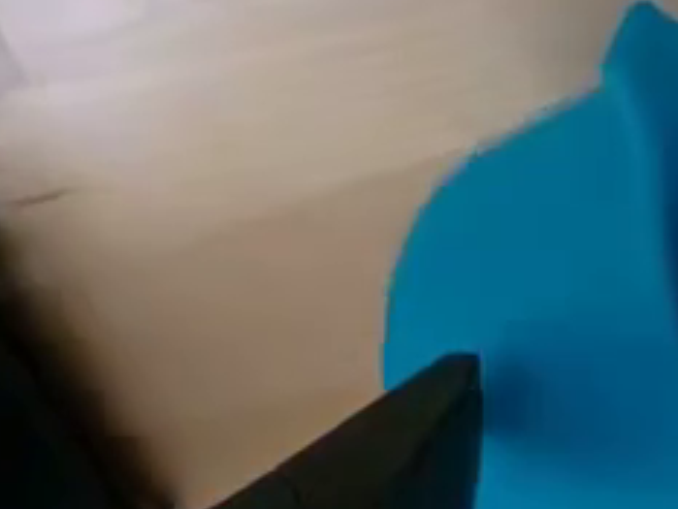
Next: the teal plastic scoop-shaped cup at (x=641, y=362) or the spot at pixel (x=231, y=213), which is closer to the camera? Between the teal plastic scoop-shaped cup at (x=641, y=362) and the spot at pixel (x=231, y=213), the one that comes first in depth is the teal plastic scoop-shaped cup at (x=641, y=362).
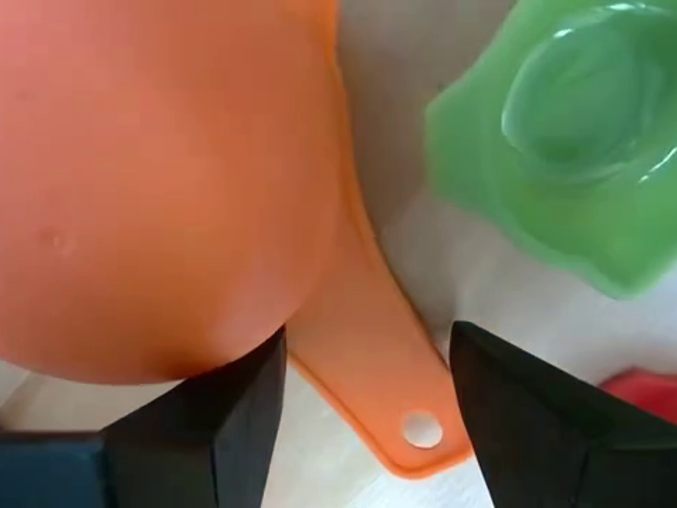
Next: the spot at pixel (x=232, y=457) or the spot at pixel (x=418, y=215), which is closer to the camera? Between the spot at pixel (x=232, y=457) and the spot at pixel (x=418, y=215), the one that comes first in depth is the spot at pixel (x=232, y=457).
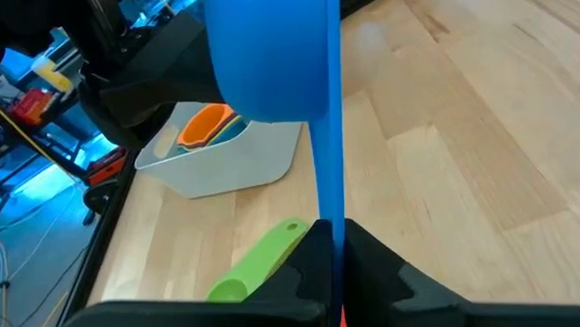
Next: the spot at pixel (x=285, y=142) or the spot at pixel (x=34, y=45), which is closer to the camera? Between the spot at pixel (x=285, y=142) and the spot at pixel (x=34, y=45), the one that comes first in depth is the spot at pixel (x=34, y=45).
